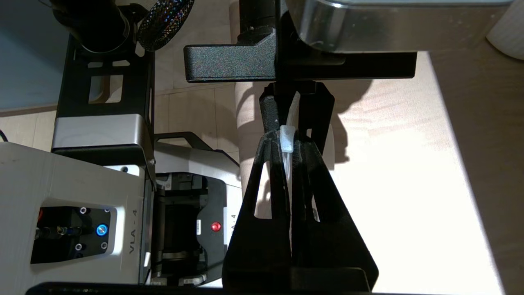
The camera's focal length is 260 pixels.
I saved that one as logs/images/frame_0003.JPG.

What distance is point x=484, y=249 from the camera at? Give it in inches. 9.0in
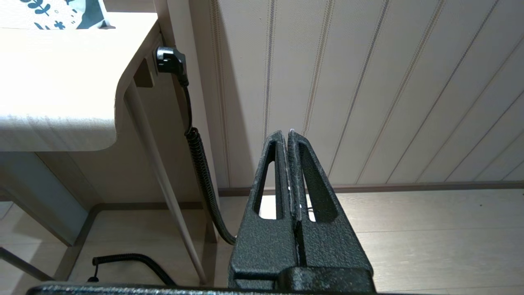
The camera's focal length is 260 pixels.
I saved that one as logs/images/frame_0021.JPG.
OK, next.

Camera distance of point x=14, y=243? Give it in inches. 38.9in
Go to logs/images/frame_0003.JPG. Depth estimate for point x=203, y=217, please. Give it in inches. 30.7in
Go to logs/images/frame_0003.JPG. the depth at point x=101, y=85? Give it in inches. 18.7in
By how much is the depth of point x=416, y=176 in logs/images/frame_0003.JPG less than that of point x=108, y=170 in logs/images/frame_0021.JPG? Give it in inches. 26.4in
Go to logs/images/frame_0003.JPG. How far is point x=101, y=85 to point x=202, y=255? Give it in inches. 21.0in
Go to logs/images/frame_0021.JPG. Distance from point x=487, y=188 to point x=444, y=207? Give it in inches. 11.0in
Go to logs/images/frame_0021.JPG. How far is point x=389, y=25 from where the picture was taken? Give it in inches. 24.0in
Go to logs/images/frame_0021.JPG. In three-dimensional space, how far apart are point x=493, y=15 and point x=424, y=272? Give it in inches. 31.0in
